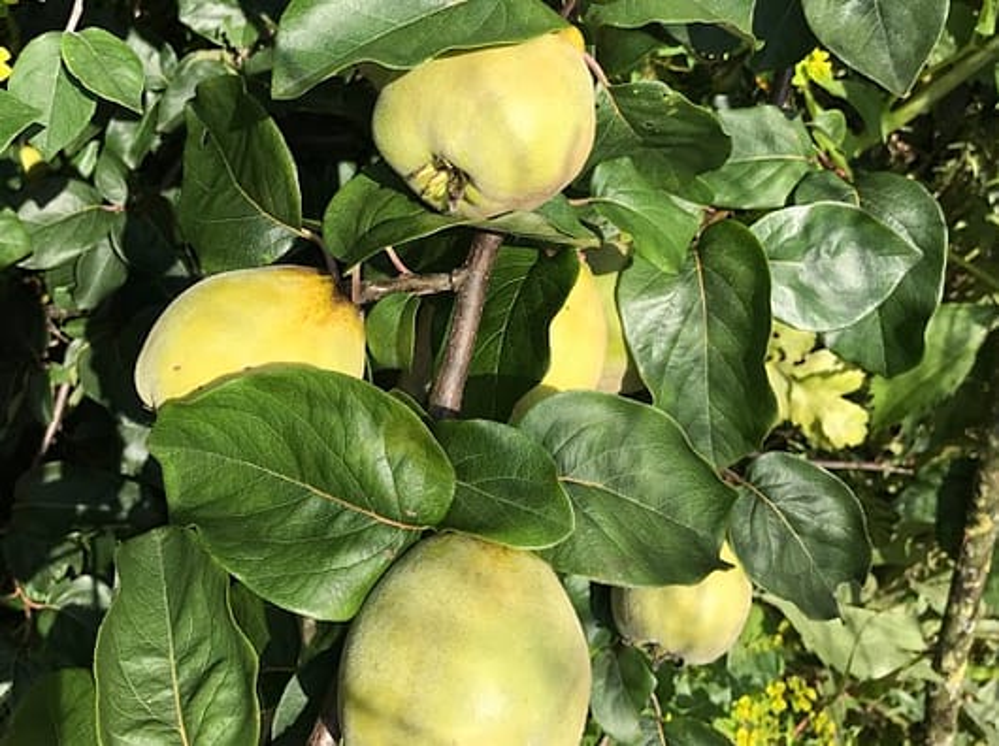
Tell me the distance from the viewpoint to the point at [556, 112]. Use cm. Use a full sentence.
The point at [556, 112] lies at roughly 60.5 cm from the camera.
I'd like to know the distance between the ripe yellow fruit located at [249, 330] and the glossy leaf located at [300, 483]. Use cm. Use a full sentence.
The vector from the ripe yellow fruit located at [249, 330] to the glossy leaf located at [300, 483] has a length of 5.5 cm.
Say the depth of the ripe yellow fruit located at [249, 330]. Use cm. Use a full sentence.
The ripe yellow fruit located at [249, 330] has a depth from the camera of 63.7 cm.
